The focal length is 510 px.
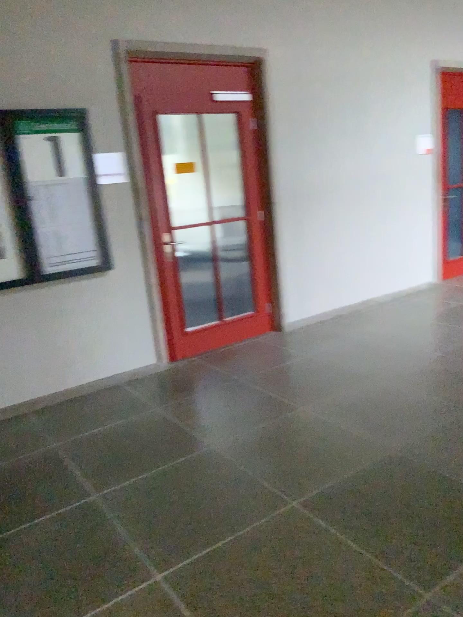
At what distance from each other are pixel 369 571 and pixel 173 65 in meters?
3.68

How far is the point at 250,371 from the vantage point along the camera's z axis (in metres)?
3.92

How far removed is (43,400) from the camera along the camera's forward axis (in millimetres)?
3660

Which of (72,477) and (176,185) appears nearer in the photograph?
(72,477)

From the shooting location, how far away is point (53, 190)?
354 cm

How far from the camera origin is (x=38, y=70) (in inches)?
133

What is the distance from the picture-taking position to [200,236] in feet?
14.8

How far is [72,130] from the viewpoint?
11.7 feet

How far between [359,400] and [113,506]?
1.64 meters

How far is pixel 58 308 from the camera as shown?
368cm

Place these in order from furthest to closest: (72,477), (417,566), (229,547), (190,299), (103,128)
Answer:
1. (190,299)
2. (103,128)
3. (72,477)
4. (229,547)
5. (417,566)

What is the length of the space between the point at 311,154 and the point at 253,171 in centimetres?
70

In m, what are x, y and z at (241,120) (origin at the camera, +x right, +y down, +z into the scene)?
(0.09, -1.56, 4.43)

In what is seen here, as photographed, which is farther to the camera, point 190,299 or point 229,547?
point 190,299

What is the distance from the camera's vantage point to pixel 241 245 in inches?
188

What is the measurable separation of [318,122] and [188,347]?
8.00 ft

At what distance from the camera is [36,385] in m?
3.66

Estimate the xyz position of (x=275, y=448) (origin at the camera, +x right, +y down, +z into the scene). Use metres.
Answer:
(0.24, 0.79, 2.77)

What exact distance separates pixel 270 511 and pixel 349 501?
355 millimetres

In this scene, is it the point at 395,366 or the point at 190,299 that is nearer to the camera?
the point at 395,366

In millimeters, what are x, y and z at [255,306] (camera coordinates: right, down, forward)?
(236, 41, 4805)

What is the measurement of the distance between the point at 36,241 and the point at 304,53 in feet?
9.67

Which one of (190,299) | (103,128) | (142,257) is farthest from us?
(190,299)
